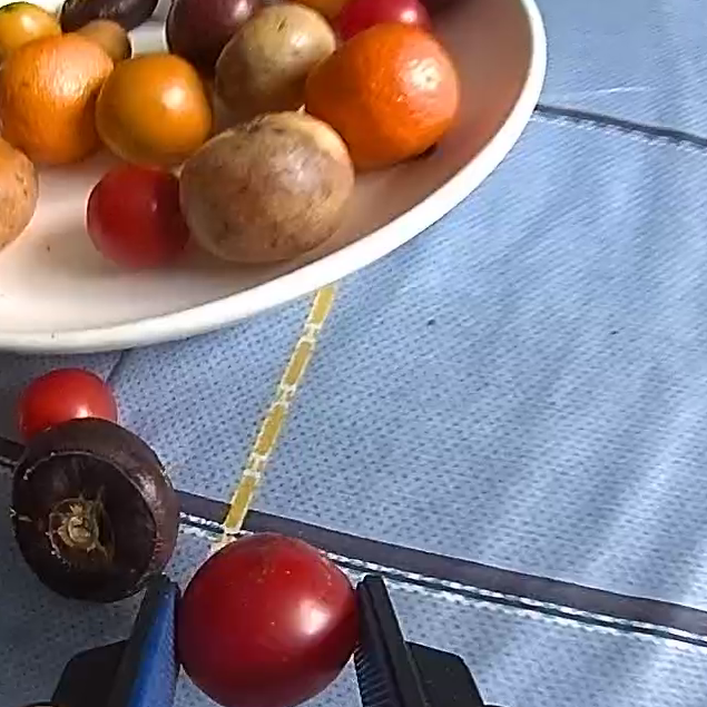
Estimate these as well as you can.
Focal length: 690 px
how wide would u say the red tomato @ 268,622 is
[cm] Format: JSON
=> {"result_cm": 3.0}
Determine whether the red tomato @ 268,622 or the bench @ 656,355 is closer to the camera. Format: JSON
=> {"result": "red tomato"}
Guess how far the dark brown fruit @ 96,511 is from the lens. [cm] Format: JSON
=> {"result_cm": 15.0}
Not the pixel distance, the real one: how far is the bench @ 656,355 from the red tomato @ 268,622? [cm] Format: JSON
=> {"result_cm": 12.7}
